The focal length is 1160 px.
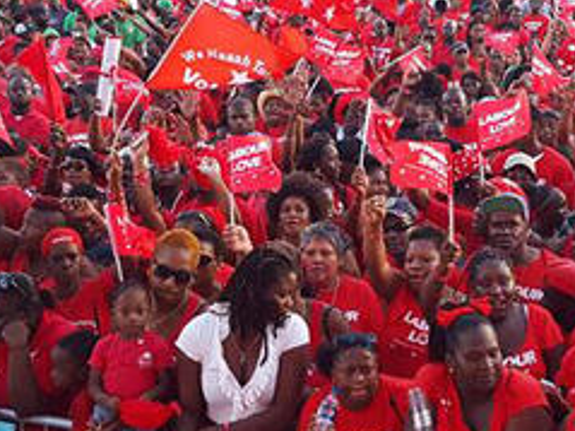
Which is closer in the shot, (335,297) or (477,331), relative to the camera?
(477,331)

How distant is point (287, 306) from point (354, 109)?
191 inches

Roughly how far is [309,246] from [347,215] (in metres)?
1.57

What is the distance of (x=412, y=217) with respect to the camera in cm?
650

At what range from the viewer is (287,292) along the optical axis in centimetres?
447

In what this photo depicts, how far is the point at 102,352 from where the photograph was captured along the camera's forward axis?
181 inches

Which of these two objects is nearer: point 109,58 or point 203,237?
point 203,237

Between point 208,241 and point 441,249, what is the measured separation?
1.06 metres

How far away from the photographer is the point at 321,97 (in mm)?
10928

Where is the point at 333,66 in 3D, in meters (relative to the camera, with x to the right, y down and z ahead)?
(0.40, -1.29, 10.03)

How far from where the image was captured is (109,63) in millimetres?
7688

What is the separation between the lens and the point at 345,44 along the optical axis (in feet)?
35.0

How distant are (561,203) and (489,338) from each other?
9.43ft

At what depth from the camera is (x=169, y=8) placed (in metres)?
19.5

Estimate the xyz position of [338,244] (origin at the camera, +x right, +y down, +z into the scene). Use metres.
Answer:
(0.23, 0.13, 5.34)

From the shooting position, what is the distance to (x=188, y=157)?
25.2ft

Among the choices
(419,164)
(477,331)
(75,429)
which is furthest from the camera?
(419,164)

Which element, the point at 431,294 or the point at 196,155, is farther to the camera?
the point at 196,155

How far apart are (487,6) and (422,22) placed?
103 cm

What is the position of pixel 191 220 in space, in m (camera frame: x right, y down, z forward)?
(-0.45, 0.02, 5.71)

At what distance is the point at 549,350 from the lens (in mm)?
4795

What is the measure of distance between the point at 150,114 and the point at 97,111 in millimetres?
436

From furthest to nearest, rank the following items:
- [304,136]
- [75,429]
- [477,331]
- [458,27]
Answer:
1. [458,27]
2. [304,136]
3. [75,429]
4. [477,331]
